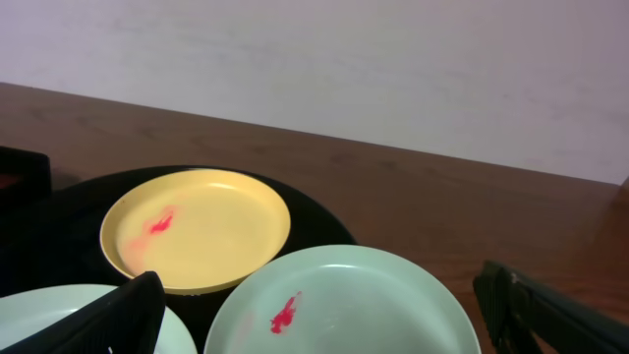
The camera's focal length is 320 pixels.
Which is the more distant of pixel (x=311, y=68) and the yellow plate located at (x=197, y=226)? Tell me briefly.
Pixel (x=311, y=68) is further.
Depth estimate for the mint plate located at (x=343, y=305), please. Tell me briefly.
The mint plate located at (x=343, y=305) sits about 27.6 cm away.
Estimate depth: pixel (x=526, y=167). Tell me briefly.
Approximately 60.8 cm.
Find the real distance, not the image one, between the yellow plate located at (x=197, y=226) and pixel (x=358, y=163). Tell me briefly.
Around 29.1 cm, point to point.
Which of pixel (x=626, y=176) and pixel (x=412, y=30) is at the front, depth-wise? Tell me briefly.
It looks like pixel (x=412, y=30) is nearer.
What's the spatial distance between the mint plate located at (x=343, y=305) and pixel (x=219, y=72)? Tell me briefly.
It's about 46.4 cm.
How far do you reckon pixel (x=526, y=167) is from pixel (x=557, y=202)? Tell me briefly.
~10.6 cm
